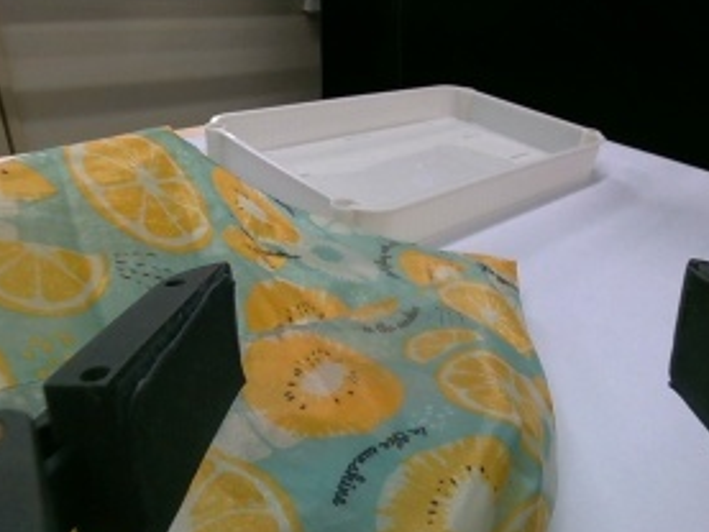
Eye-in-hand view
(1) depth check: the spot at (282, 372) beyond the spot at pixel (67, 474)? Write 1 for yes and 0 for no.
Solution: 1
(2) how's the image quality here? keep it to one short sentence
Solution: it's a bit soft and grainy, but the main things are still easy to make out.
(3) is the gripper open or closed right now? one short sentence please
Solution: the gripper is open, with a wide gap between its two black jaws.
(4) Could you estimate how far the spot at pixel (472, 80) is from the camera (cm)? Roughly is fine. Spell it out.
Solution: One hundred forty-four centimetres
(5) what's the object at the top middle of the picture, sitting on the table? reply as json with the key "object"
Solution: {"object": "shallow white rectangular tray"}
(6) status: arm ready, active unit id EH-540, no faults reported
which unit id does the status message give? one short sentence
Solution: the active unit id is EH-540.
